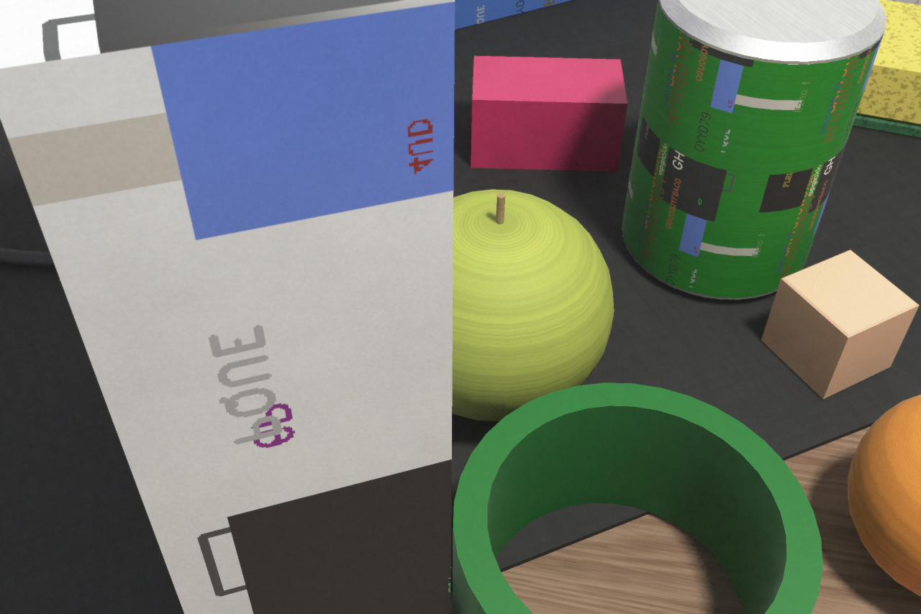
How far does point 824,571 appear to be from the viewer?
30.1 centimetres

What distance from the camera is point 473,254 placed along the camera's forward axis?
0.969 ft

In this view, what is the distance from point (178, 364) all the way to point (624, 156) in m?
0.320

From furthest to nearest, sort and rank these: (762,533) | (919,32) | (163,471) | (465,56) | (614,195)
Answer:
1. (465,56)
2. (919,32)
3. (614,195)
4. (762,533)
5. (163,471)

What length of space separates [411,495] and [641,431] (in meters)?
0.102

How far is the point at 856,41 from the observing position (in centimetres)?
31.0

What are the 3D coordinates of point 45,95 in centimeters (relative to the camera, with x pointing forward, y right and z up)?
(12.4, -5.2, 2.6)

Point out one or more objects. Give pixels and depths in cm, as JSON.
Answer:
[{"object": "can", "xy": [743, 136], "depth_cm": 32.6}]

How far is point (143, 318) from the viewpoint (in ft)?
0.503

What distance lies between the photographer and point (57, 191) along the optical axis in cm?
13.4

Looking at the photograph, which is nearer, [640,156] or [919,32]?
[640,156]

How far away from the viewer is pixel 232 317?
15.9cm

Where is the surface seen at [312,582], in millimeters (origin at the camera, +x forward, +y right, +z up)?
(219, -33, -61)

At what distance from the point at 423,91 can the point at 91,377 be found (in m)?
0.250

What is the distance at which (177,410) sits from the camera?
0.555 feet

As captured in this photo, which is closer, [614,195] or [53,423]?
[53,423]

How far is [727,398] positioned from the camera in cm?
34.7

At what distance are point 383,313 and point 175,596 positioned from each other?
16.3cm
